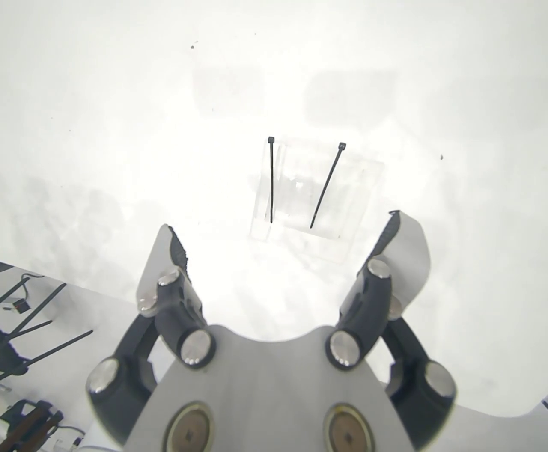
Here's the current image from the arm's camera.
(1) Let me know how far beyond the point at <449, 19> the point at <430, 353> sits along the viewing direction. Give it in m. Roughly is fine.
Solution: 0.10
(2) Can you tell how far the point at <381, 303> is from the camera, in m? Roughly is fine.
Solution: 0.07
(3) If I'm looking through this camera, how far away is the point at <445, 344>, in m? Roughly is fine.
Solution: 0.22
(4) The point at <347, 66> or the point at <145, 131>, farther from camera?
Solution: point at <145, 131>
